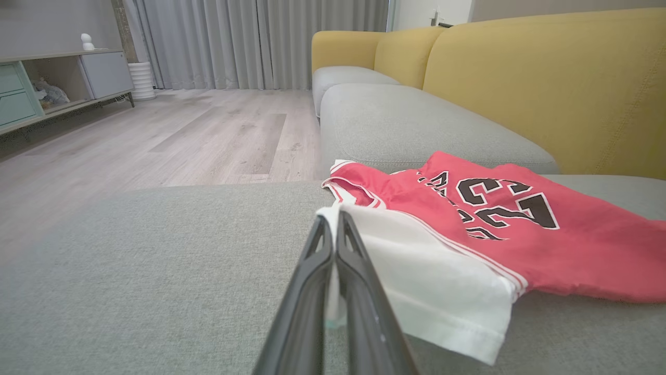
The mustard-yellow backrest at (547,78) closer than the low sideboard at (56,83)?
yes
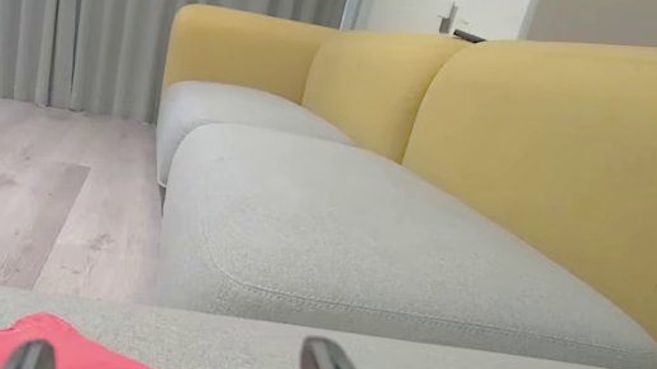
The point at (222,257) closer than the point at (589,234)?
yes
